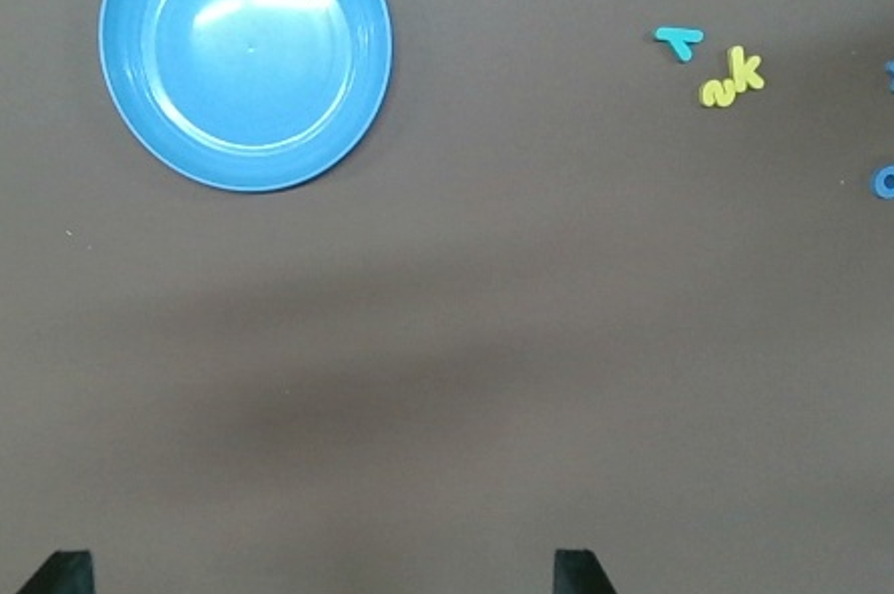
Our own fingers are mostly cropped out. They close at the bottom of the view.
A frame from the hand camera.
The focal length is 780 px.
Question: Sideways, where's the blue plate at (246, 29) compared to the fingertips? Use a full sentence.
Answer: In the left-right direction, the blue plate is displaced from the claw by 8.1 cm to the left.

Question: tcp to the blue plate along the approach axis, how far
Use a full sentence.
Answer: Only counting the approach direction, the blue plate is forward of the fingertip plane by 39.5 cm.

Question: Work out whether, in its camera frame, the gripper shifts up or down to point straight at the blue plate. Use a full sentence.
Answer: Aiming the end effector at the blue plate requires, in the camera image, a move up.

